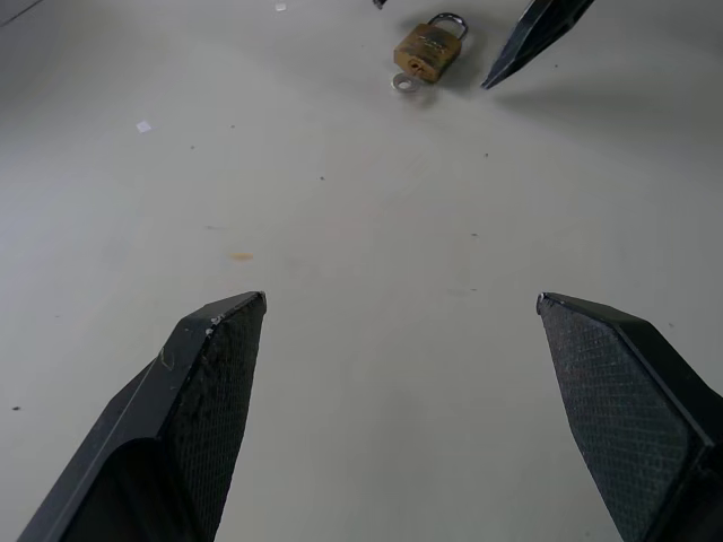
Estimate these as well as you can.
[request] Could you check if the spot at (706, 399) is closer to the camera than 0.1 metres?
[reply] Yes.
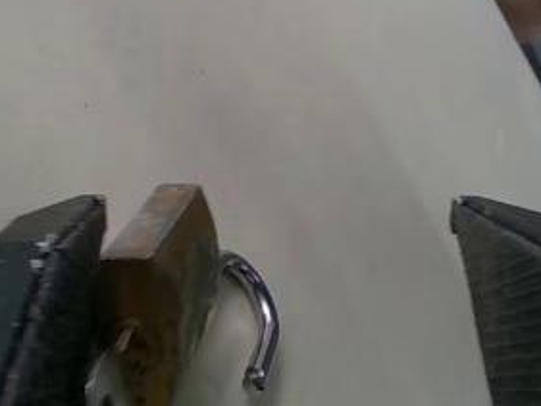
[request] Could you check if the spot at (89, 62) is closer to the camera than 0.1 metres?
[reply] No.
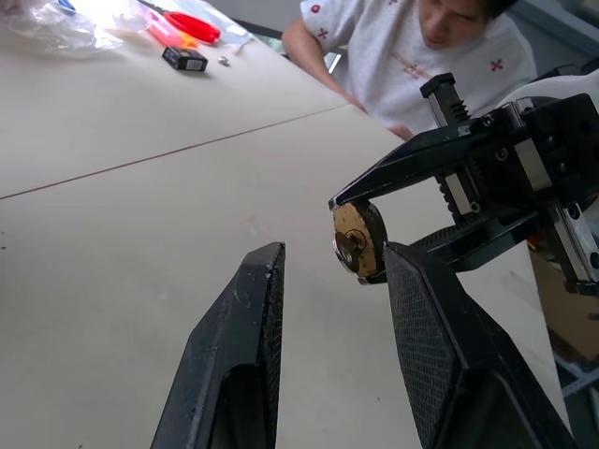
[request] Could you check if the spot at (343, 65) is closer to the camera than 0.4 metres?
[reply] No.
